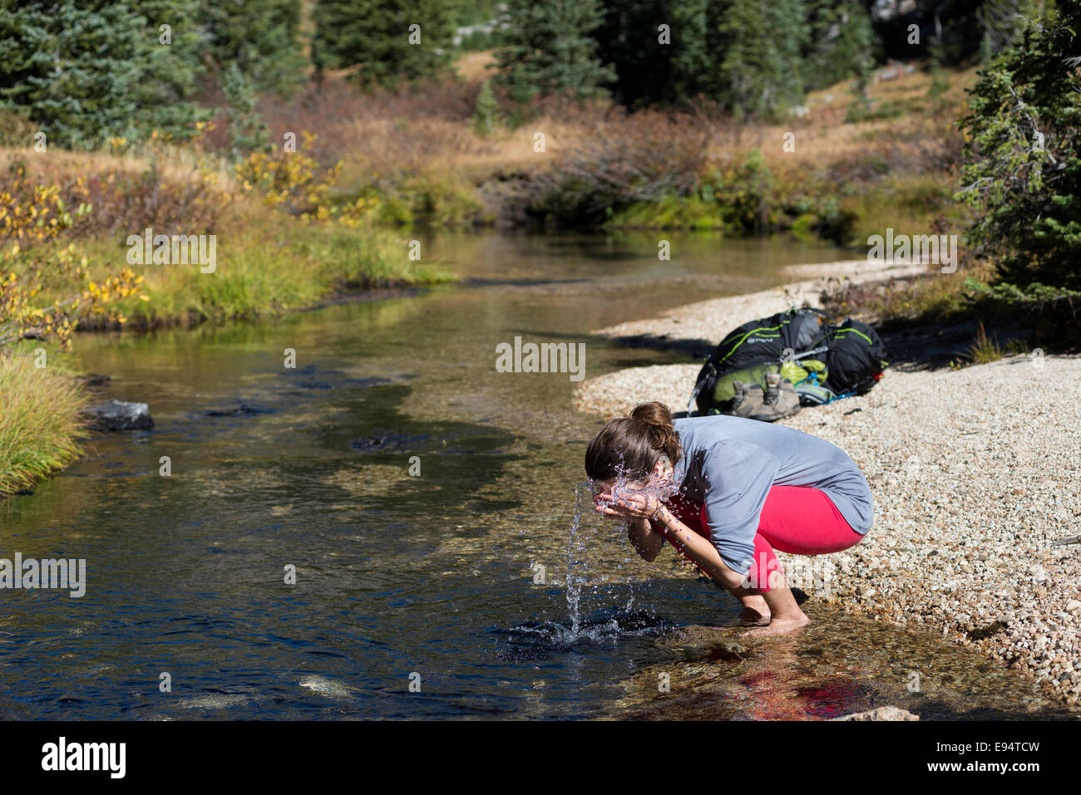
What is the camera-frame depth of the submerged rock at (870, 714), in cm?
498.8
